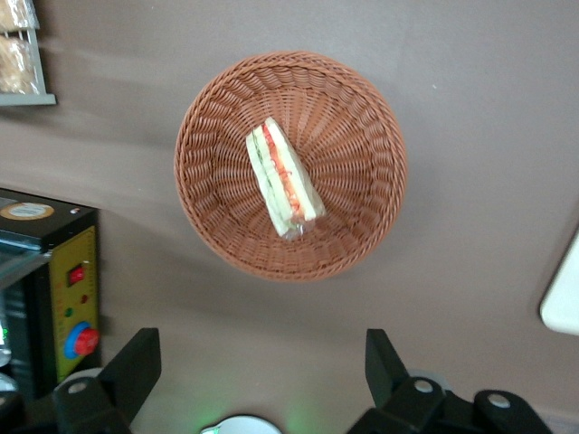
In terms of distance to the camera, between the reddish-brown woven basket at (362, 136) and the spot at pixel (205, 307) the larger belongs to the spot at pixel (205, 307).
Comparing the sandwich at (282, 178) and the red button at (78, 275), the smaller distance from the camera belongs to the sandwich.
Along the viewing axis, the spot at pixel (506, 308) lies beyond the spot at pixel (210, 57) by 8.6 centimeters.
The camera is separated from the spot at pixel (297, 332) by 59.1 centimeters.
